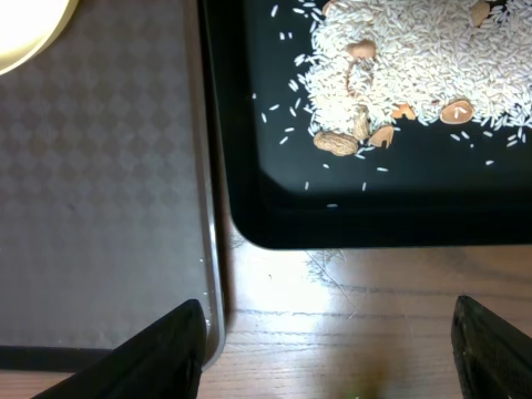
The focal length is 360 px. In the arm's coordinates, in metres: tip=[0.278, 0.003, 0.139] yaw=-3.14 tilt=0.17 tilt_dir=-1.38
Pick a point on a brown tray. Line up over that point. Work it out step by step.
Brown tray: at (94, 254)
Going straight down, the gripper lands at: (330, 191)
Gap right in the image ≈ -0.172 m
Gap up in the image ≈ -0.050 m
Image right, in the arm's axes = (cos(yaw), sin(yaw)) = (cos(-3.14), sin(-3.14)) = (-1.000, -0.002)
Image up, in the arm's axes = (-sin(yaw), cos(yaw)) = (0.002, -1.000)
Move = gap right · image right + gap up · image up = -0.172 · (-1.000, -0.002) + (-0.050) · (0.002, -1.000) = (0.172, 0.050) m
Goal = tip + move = (0.278, 0.003) + (0.172, 0.050) = (0.450, 0.053) m
Distance to move = √(0.172² + 0.050²) = 0.179 m
Lined up already (within 0.02 m)? 0.179 ≥ 0.02, so no
